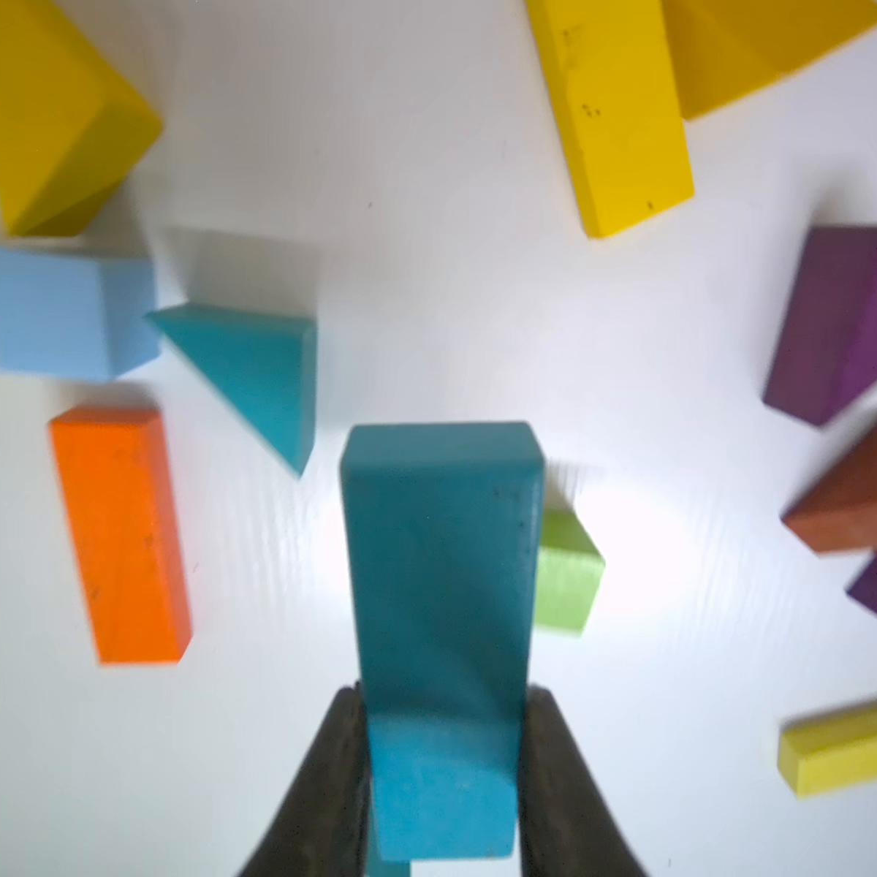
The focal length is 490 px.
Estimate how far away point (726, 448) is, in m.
0.19
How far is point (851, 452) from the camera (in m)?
0.19
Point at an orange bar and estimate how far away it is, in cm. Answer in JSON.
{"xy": [112, 454], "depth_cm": 15.4}
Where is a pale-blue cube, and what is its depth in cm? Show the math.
Pixel: (63, 305)
Endpoints: (59, 377), (67, 252)
Apparent size = sqrt((67 - 59)**2 + (377 - 252)**2) = 125 px
Real size ~ 3.0 cm
Distance = focal length * real size / apparent size = 490 * 3.0 / 125 = 11.8 cm
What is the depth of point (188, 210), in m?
0.14
